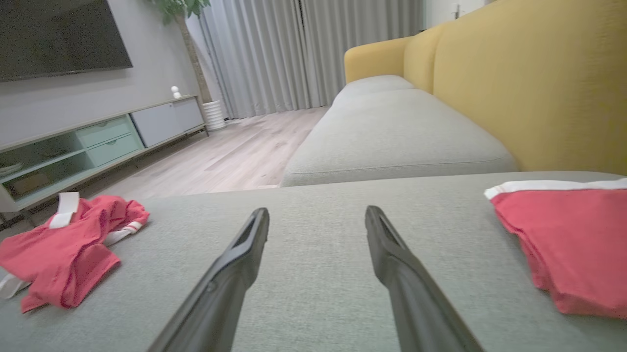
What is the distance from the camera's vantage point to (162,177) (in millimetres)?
1843

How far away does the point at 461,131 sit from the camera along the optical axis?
2.038ft

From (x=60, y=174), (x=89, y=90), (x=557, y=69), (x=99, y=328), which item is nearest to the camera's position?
(x=99, y=328)

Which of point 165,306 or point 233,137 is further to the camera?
point 233,137

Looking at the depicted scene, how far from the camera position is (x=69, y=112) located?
72.35 inches

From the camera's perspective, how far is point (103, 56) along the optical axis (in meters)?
2.010

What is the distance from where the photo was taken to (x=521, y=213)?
22.7 cm

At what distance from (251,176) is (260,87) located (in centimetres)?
252.3

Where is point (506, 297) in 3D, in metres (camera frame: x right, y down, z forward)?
(0.152, 0.080, 0.185)

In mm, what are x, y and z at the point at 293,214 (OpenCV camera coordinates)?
(-29, 27, 347)

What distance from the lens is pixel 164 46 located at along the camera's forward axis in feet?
8.904

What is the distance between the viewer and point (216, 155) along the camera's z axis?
211.7cm

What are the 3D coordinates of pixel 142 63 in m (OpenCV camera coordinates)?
(-1.785, -1.392, 2.456)

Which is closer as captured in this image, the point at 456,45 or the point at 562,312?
the point at 562,312

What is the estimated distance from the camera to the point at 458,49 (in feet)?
3.048

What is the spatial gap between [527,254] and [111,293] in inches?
16.44

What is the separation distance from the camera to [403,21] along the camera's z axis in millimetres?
2843

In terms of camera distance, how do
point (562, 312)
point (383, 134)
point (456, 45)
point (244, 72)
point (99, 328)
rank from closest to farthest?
point (562, 312), point (99, 328), point (383, 134), point (456, 45), point (244, 72)

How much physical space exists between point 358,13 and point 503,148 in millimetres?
3184

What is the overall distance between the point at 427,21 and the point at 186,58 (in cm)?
291.8

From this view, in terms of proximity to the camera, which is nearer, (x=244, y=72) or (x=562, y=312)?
(x=562, y=312)

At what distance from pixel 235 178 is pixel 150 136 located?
1214 millimetres

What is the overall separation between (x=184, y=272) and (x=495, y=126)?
30.85 inches
